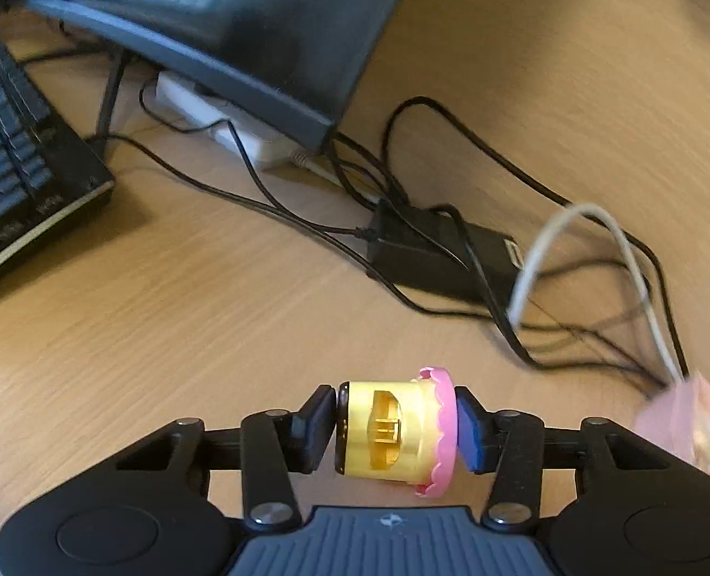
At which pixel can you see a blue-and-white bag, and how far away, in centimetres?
I can't see the blue-and-white bag here.
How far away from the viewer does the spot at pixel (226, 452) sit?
Maybe 8 cm.
